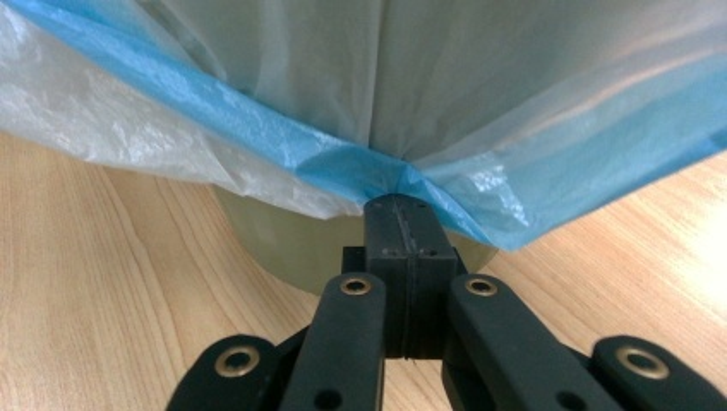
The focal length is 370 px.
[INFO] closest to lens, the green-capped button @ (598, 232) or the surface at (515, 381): not visible
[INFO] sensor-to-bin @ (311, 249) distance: 14 centimeters
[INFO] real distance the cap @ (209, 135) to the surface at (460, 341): cap not visible
